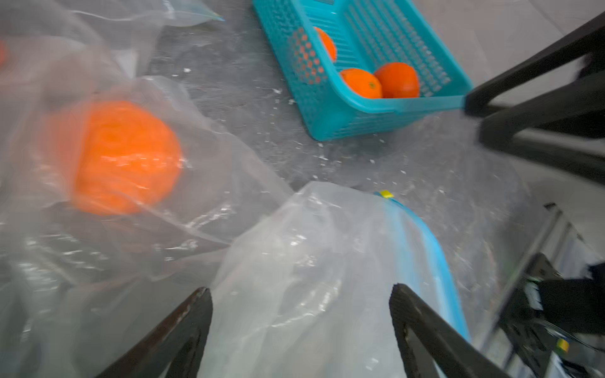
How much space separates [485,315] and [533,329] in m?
0.077

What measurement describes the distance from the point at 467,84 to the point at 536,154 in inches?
10.49

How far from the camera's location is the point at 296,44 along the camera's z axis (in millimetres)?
251

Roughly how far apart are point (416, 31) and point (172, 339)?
463mm

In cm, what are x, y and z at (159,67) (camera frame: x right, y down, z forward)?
(-16.2, -12.0, 24.0)

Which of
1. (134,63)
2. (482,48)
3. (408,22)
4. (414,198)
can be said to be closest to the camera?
(134,63)

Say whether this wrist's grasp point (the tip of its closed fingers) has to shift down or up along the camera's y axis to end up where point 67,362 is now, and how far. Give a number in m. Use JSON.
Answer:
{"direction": "down", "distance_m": 0.053}

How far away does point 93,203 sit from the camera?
0.137 metres

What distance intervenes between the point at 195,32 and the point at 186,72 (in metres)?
0.072

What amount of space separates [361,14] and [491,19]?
1.160 feet

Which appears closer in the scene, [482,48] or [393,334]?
[393,334]

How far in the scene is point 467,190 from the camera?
1.233 ft

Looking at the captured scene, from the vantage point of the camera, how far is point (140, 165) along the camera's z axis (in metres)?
0.141

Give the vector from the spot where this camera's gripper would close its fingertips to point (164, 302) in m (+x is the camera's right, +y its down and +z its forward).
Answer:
(-0.102, 0.034, 0.062)

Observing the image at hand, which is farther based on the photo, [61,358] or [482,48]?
[482,48]

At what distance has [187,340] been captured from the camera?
0.079m

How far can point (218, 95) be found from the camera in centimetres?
25.5

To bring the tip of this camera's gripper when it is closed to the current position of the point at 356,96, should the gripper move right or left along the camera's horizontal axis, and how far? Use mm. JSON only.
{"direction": "right", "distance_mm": 49}

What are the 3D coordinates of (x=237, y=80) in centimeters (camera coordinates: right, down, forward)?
(-8.3, -12.2, 27.5)

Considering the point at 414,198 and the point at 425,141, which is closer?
the point at 414,198

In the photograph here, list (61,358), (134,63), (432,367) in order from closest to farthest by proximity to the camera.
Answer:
(432,367), (61,358), (134,63)

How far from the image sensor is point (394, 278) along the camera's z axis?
0.213m

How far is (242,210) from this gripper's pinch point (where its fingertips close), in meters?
0.129

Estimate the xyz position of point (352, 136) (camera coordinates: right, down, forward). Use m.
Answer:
(0.074, -0.060, 0.310)

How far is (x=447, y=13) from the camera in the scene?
57.3 centimetres

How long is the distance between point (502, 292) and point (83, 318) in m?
0.465

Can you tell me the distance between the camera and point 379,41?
1.310 ft
